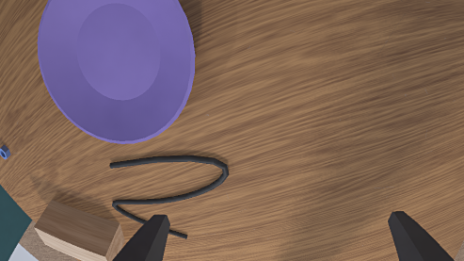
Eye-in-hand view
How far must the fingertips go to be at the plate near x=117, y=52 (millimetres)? Around 184 mm to the plate near x=117, y=52.
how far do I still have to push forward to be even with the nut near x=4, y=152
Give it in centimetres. I'd say 11.7 cm.
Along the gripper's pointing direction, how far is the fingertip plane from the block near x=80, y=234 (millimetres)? Roughly 91 mm ahead of the tips.
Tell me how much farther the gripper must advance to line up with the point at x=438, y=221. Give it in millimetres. Estimated 127 mm.
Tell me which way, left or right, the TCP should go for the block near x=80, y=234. That's left.
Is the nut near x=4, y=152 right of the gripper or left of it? I'd say left.
